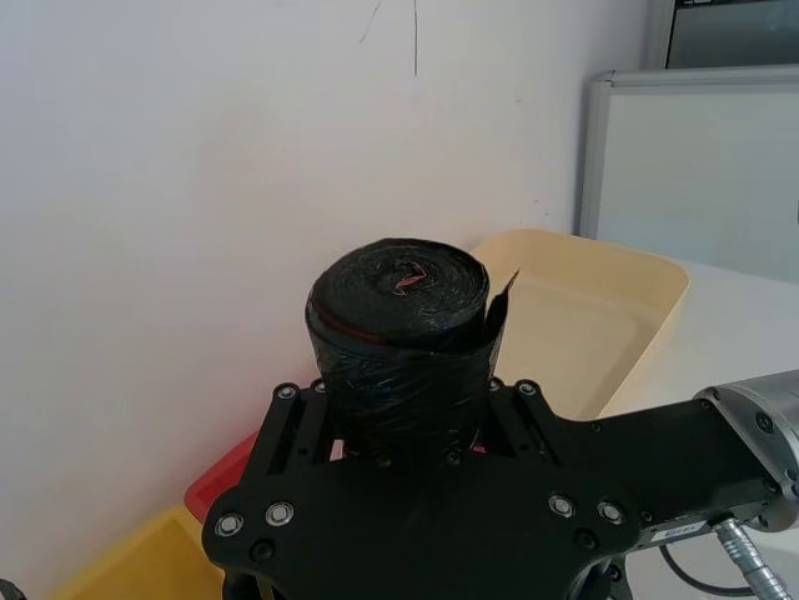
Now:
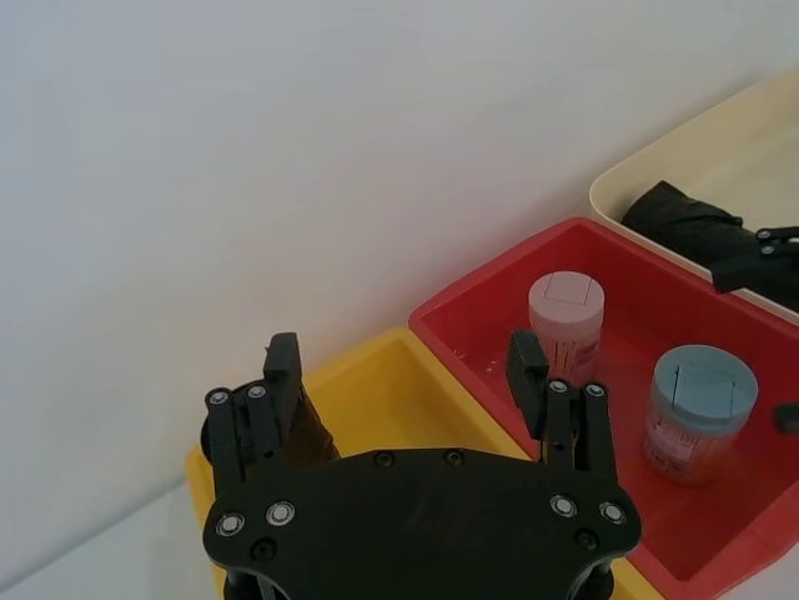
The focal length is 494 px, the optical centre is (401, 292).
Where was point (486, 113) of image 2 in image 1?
[252, 298]
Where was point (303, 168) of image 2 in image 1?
[64, 368]
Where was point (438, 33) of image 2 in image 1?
[198, 242]
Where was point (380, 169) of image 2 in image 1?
[149, 358]
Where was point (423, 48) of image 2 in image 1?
[185, 254]
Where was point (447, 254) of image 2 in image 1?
[229, 422]
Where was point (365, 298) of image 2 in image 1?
[142, 479]
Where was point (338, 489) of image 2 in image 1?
on the gripper
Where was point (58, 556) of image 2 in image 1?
out of view
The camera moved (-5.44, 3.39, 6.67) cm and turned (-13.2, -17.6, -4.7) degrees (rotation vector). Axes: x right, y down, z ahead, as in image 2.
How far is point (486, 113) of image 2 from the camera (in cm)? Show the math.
In image 1: (252, 298)
Lens distortion: small
With the camera's turn undone = (252, 298) rotated by (13.2, 17.6, 4.7) degrees = (411, 178)
Shift in x = 411 − 486 = -75 px
Pixels from centre = 411 − 401 = 10 px
Depth = (focal length × move right − pixels from centre × move ahead) / shift = (494 × (-5.44) − 10 × 6.67) / (-75) = (-2687.36 − 66.7) / (-75) = -2754.06 / (-75) = 36.7 cm
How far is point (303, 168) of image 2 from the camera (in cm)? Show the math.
In image 1: (64, 368)
Lens distortion: small
With the camera's turn undone = (64, 368) rotated by (13.2, 17.6, 4.7) degrees = (254, 232)
Shift in y = 232 − 168 = 64 px
Pixels from centre = 232 − 292 = -60 px
Depth = (focal length × move down − pixels from centre × move ahead) / shift = (494 × 3.39 − (-60) × 6.67) / 64 = (1674.66 − (-400.2)) / 64 = 2074.86 / 64 = 32.4 cm
